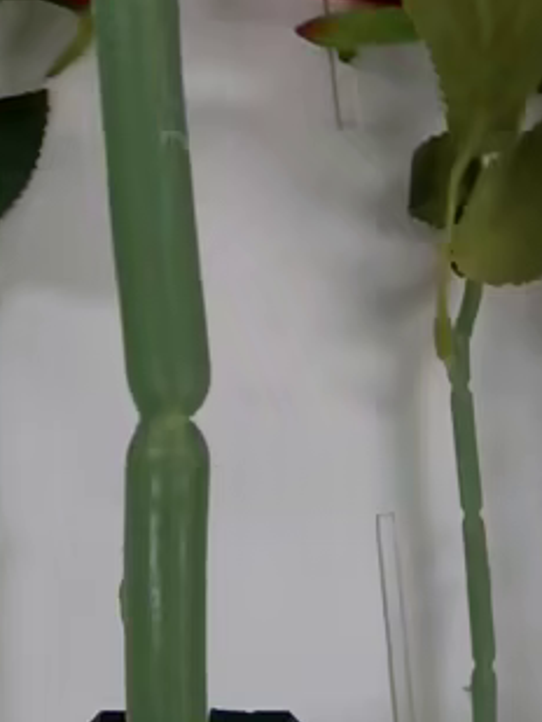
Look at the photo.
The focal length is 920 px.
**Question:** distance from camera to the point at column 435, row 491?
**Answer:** 240mm.

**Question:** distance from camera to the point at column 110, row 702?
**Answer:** 232mm.

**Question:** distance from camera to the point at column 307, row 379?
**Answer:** 245mm.

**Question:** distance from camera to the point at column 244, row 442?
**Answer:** 240mm.

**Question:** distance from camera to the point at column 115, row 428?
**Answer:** 239mm.

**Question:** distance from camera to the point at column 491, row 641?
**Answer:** 233mm.

